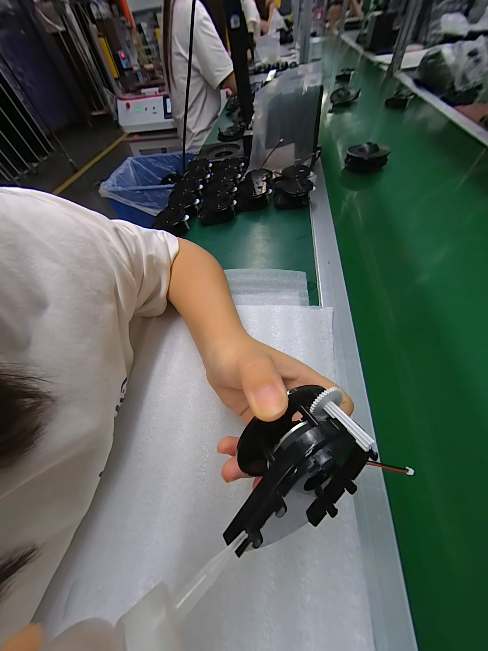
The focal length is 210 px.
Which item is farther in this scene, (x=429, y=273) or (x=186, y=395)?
(x=429, y=273)

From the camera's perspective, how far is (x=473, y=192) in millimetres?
720

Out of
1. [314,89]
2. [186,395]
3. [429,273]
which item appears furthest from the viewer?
[429,273]

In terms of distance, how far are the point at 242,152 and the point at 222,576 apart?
0.821 metres

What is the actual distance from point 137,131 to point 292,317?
2036 mm

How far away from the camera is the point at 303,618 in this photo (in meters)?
0.151

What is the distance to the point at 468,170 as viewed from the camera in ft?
2.207

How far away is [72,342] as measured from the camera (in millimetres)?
177

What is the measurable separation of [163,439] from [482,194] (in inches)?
45.61

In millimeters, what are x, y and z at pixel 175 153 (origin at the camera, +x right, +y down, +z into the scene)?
(-373, -937, 1157)

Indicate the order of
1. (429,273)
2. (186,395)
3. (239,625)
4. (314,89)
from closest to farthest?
(239,625) < (186,395) < (314,89) < (429,273)

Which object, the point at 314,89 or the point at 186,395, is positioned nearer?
the point at 186,395

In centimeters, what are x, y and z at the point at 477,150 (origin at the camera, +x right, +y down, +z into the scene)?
(70.2, -52.4, 63.7)

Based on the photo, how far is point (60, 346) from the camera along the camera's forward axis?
0.175 meters

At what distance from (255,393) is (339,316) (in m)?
0.241

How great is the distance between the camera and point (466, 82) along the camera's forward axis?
80.3 centimetres

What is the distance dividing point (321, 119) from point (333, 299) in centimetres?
102.3

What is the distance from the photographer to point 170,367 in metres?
0.269

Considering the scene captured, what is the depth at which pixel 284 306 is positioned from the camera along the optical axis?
300mm

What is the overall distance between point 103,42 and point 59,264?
2.077m

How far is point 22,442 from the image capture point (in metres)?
0.153

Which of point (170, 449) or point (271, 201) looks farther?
point (271, 201)

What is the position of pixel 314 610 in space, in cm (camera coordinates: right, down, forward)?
(5.0, 20.3, 15.1)
